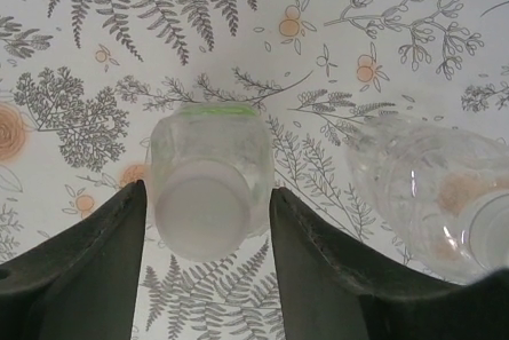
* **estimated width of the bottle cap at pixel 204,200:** 30 millimetres.
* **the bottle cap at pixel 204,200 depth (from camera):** 140 millimetres.
